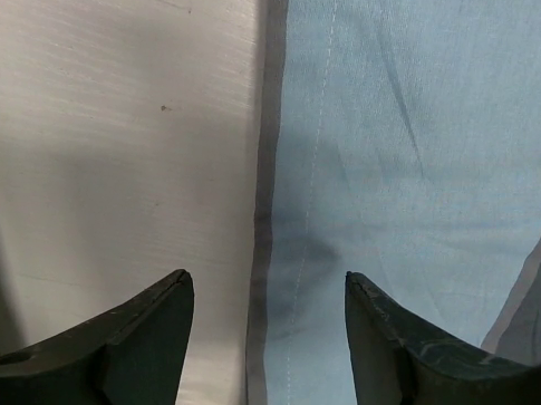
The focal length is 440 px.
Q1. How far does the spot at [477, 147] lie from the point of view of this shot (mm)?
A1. 154 mm

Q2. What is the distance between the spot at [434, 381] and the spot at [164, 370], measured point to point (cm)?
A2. 8 cm

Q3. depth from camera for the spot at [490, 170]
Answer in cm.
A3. 16 cm

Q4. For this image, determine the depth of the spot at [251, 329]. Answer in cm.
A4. 18 cm

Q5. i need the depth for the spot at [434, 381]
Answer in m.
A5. 0.06 m

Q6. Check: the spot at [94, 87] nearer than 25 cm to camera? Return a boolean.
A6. true

